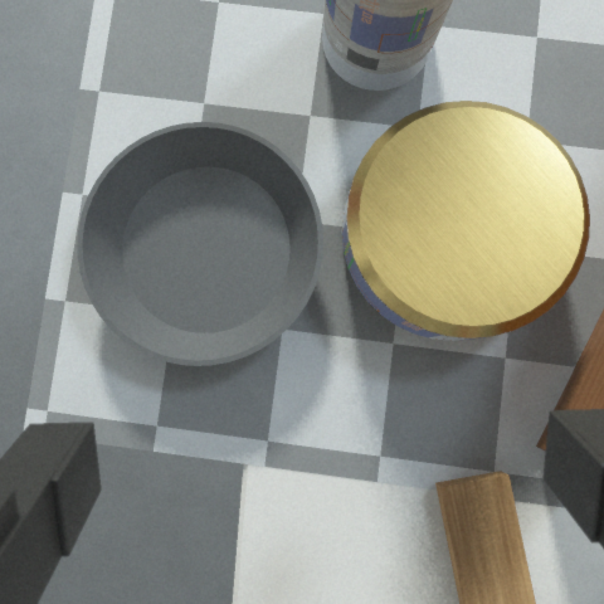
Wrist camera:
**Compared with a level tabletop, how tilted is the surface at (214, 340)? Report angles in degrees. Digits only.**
53

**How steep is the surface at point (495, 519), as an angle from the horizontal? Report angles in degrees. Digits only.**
0

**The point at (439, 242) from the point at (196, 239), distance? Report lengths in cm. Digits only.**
9

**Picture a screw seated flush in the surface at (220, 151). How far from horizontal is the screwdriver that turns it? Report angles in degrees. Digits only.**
36

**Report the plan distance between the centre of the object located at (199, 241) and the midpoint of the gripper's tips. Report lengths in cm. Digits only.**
8

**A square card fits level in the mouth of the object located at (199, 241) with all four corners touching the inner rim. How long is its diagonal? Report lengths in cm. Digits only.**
9

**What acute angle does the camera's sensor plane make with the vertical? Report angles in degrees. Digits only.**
85

